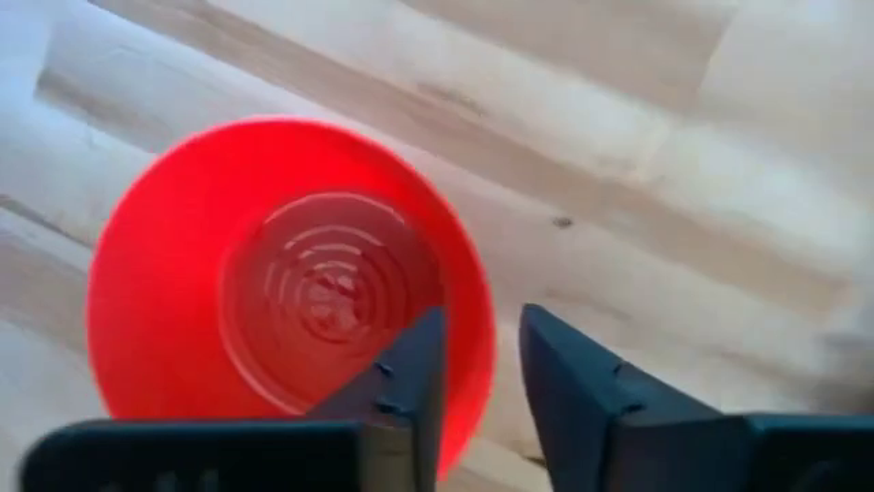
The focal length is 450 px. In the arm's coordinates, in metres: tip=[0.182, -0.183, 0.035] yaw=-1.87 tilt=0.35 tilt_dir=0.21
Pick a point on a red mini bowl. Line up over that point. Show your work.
Red mini bowl: at (283, 245)
Spot straight below the gripper: (499, 293)
Gap right in the image ≈ -0.073 m
Gap up in the image ≈ 0.016 m
Image right, in the arm's axes = (cos(yaw), sin(yaw)) = (cos(-1.87), sin(-1.87)) = (-0.295, -0.956)
Image up, in the arm's axes = (-sin(yaw), cos(yaw)) = (0.956, -0.295)
Move = gap right × image right + gap up × image up = -0.073 × (-0.295, -0.956) + 0.016 × (0.956, -0.295) = (0.037, 0.065) m
Target = tip + move = (0.182, -0.183) + (0.037, 0.065) = (0.219, -0.118) m
Length of the move = √(0.037² + 0.065²) = 0.075 m
Lined up before the move (within 0.02 m)? 0.075 ≥ 0.02, so no
